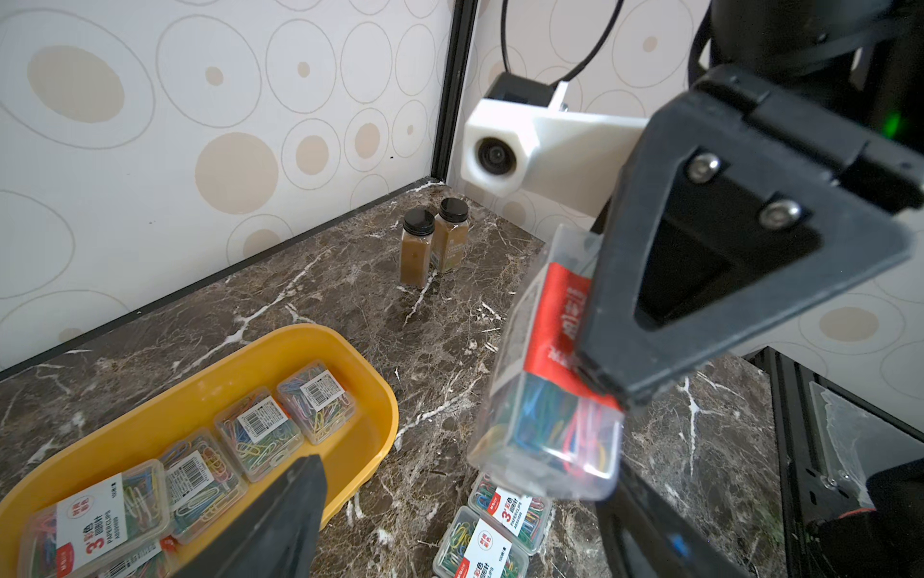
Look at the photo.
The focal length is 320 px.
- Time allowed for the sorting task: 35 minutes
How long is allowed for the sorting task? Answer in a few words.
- 35 minutes
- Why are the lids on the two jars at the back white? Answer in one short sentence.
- The lids on those jars are black, not white.
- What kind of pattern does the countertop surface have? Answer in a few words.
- Dark marbling with pale veins
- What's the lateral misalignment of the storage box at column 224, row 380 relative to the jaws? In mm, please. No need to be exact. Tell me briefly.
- I'd say 214mm to the left.
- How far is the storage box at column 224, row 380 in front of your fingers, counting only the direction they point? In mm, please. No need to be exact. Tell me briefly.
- The storage box at column 224, row 380: 167mm.
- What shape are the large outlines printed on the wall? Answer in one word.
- Round
